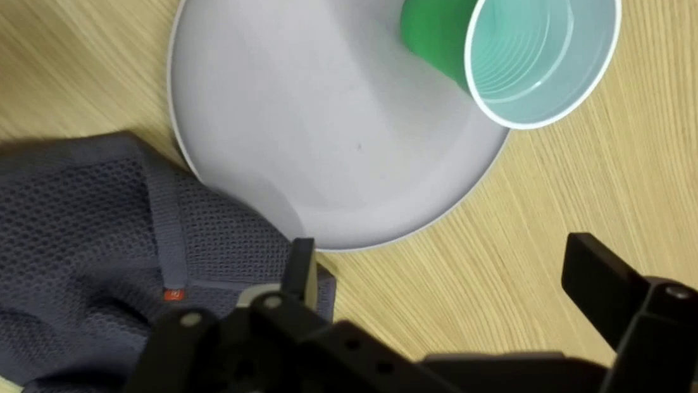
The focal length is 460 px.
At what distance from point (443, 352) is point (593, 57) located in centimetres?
34.5

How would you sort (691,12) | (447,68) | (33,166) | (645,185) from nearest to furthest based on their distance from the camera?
(447,68)
(33,166)
(691,12)
(645,185)

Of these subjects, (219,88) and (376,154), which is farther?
(376,154)

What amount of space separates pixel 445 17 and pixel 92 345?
34.7cm

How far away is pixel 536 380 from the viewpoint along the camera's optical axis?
0.296ft

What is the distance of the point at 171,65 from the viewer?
0.301 m

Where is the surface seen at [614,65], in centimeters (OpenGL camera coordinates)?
(22.6, 11.1, -39.6)

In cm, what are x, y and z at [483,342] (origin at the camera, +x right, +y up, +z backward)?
(14.8, -16.0, -50.4)

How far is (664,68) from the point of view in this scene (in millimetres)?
409

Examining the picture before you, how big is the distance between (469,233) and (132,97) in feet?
0.981

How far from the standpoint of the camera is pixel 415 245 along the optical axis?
0.419m

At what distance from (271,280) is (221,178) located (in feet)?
0.313

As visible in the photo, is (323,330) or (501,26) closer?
(323,330)

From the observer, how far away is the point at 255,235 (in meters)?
0.347

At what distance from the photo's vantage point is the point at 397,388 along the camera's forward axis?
0.080 metres

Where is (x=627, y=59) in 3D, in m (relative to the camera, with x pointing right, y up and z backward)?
(0.237, 0.117, -0.396)

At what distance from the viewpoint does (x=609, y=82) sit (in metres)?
0.402

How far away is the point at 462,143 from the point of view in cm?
38.4

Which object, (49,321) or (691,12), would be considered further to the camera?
(691,12)

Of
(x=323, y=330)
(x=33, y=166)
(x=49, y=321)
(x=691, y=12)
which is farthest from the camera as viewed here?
(x=691, y=12)

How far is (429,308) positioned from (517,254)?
4.05 inches

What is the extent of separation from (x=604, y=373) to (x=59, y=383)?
40.5 centimetres

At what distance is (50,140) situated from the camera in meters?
0.311
